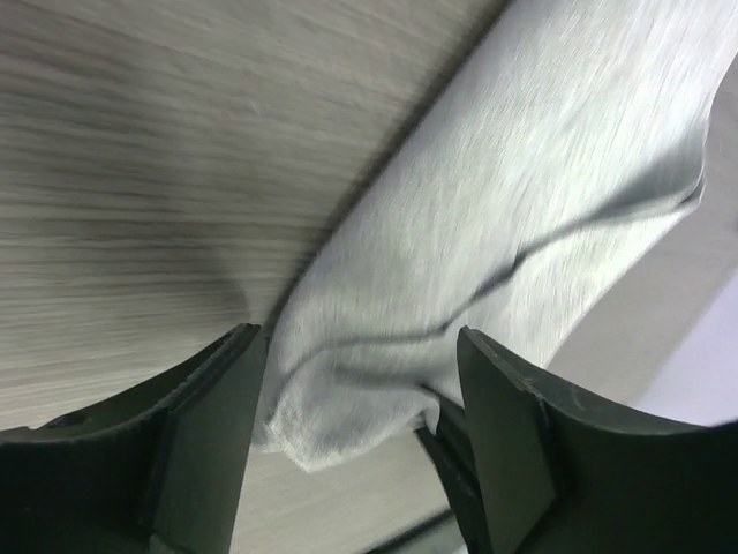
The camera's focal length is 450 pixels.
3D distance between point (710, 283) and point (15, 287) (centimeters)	74.6
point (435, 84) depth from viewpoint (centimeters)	15.2
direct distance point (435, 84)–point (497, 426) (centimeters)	11.0
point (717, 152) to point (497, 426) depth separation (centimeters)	24.6
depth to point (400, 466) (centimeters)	31.1
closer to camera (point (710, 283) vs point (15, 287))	point (15, 287)
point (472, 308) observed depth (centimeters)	23.1
